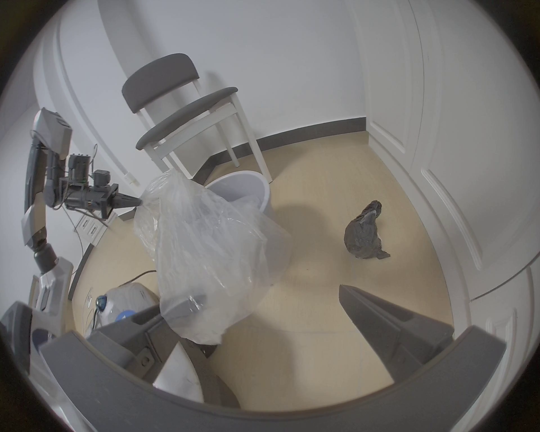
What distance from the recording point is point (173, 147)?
0.394 metres

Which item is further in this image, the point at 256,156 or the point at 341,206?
the point at 256,156

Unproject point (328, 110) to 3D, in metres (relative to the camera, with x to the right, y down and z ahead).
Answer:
(0.348, -0.634, 0.713)

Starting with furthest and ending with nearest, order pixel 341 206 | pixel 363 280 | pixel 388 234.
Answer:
pixel 341 206 > pixel 388 234 > pixel 363 280

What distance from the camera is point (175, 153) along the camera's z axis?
29.67 inches

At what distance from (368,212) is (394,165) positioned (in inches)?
15.65

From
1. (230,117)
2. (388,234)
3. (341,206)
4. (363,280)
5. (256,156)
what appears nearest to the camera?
(363,280)

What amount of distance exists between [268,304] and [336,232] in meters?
0.286

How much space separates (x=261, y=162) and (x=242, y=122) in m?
0.190

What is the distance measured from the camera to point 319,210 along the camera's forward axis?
0.498m

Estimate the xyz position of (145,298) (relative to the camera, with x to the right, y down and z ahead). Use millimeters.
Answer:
(-247, 163, 207)

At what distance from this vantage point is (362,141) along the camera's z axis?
69.5 centimetres

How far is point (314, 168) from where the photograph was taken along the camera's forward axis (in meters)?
0.661

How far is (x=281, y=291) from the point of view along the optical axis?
1.204 ft

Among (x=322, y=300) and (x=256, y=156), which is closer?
(x=322, y=300)

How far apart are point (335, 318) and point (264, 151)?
3.264 ft

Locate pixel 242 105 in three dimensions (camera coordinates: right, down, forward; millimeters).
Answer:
(-169, -680, 748)

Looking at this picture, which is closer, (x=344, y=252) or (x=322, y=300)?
(x=322, y=300)

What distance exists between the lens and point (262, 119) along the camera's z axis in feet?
2.667

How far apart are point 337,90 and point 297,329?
1.081 meters

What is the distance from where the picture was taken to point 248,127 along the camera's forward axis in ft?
1.661

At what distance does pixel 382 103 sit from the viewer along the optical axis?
37.0 centimetres

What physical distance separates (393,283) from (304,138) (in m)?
0.913
